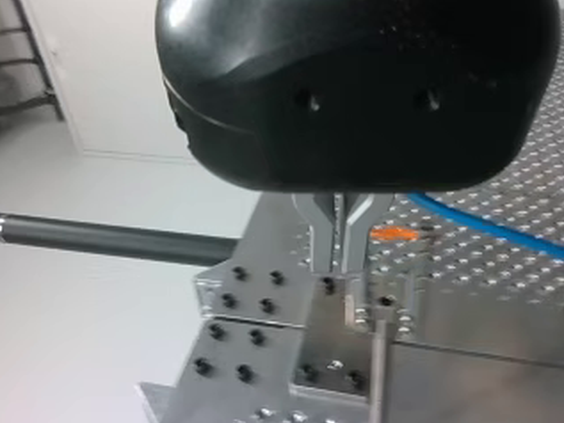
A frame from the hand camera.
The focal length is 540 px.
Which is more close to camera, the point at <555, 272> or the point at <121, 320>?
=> The point at <555, 272>
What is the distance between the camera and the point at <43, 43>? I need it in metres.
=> 1.70 m
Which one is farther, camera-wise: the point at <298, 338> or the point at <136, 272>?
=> The point at <136, 272>
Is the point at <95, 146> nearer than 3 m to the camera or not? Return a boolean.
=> True
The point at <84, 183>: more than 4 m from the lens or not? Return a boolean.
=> False
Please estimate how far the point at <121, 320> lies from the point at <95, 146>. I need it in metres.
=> 0.79 m
